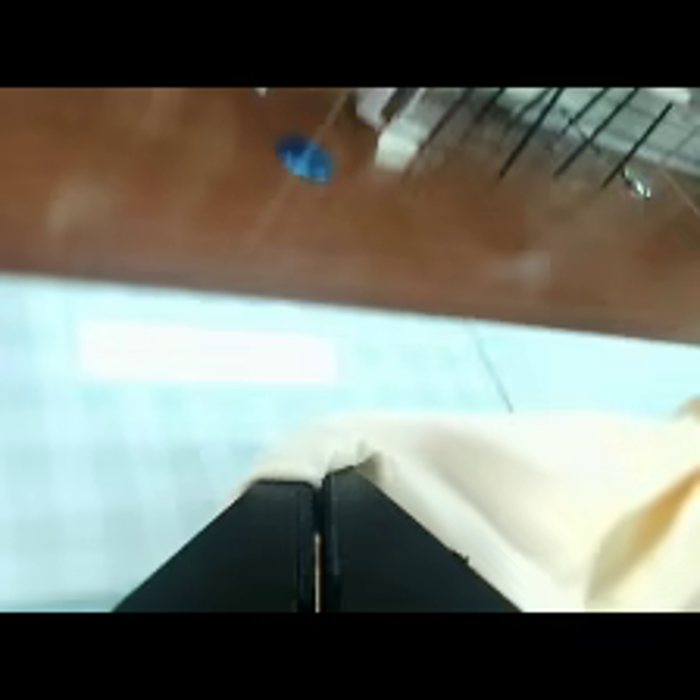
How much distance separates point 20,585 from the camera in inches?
23.78

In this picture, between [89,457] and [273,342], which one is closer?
[89,457]

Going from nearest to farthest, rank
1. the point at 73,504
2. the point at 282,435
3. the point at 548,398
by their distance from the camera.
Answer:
the point at 73,504 < the point at 282,435 < the point at 548,398

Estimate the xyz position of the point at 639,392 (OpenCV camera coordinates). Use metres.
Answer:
(0.558, 0.054, 1.338)

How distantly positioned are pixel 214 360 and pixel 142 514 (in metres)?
0.22

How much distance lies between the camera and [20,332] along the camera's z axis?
748 millimetres

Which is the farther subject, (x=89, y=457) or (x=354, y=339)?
(x=354, y=339)

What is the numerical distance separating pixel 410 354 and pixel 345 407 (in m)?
0.18

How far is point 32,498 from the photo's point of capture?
2.144ft

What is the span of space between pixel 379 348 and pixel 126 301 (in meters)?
0.35

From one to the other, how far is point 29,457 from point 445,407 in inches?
21.87

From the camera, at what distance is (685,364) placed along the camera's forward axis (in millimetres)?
1502

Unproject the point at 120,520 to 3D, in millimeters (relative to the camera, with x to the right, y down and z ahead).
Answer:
(-187, 144, 683)

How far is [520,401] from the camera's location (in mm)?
1131

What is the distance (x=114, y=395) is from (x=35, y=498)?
142 millimetres

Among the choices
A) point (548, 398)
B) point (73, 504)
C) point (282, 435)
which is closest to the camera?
point (73, 504)

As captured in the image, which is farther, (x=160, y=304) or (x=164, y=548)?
(x=160, y=304)

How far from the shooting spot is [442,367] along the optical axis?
1.08 metres

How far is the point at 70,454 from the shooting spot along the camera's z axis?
697mm

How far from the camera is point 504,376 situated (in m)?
1.15

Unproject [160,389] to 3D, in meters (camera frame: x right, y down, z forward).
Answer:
(-0.175, 0.029, 0.796)

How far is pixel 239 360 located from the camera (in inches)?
34.61

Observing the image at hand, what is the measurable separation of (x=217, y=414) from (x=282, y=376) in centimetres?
11.6
